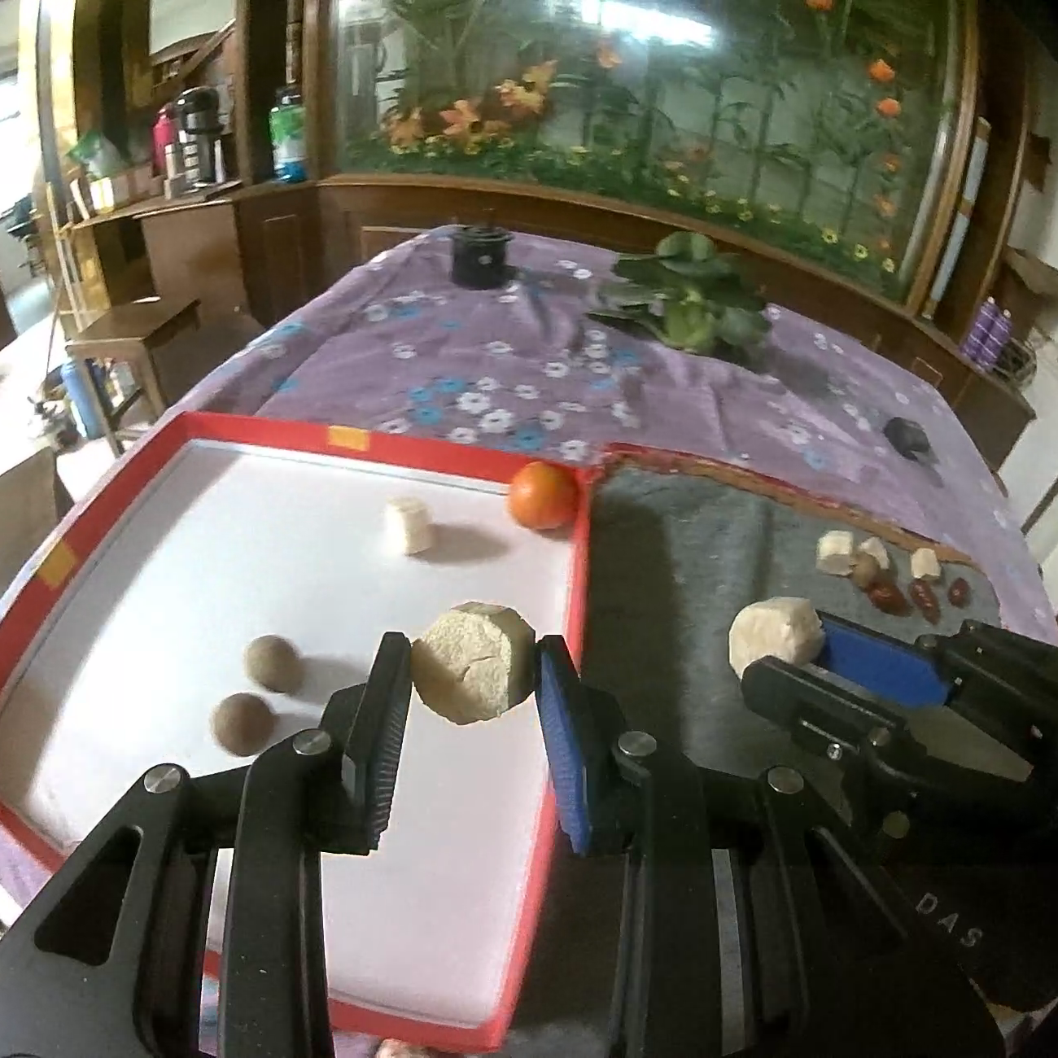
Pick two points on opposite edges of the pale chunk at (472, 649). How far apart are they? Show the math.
True span ≈ 2.8 cm
Edge pixels: (472, 602), (472, 723)
Span in the image = 723 − 602 = 121 px
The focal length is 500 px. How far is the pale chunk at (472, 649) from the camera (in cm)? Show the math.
Distance from the camera = focal length × true span / span in the image = 500 × 2.8 / 121 = 11.6 cm
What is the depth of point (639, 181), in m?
1.029
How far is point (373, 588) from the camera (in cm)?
22.9
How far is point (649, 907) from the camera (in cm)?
4.6
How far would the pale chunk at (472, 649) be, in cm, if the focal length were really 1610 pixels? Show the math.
Distance from the camera = focal length × true span / span in the image = 1610 × 2.8 / 121 = 37.3 cm
